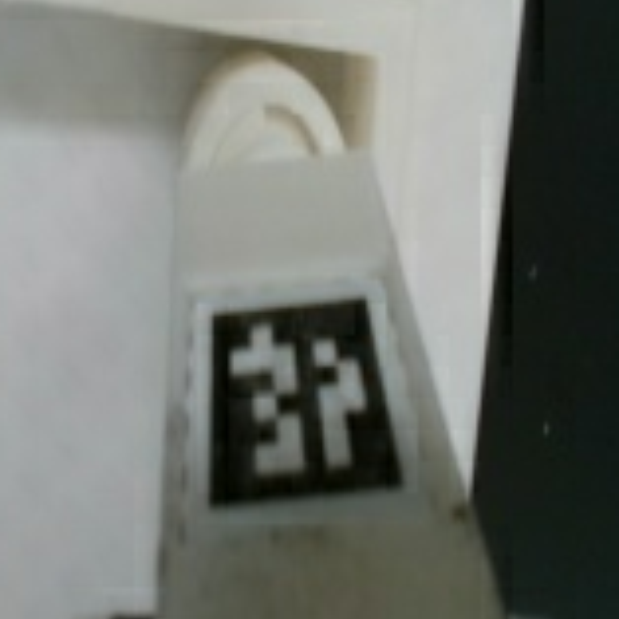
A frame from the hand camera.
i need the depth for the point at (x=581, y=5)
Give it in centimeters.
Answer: 15.3 cm, roughly.
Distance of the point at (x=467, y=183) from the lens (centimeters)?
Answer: It's about 12.2 cm away.
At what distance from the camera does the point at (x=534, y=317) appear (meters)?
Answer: It's roughly 0.164 m from the lens.
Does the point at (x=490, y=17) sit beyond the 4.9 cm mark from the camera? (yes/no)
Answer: yes
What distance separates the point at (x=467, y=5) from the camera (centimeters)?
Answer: The camera is 11.7 cm from the point at (x=467, y=5).
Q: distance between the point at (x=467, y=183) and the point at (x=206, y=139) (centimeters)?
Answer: Looks like 5.0 cm.
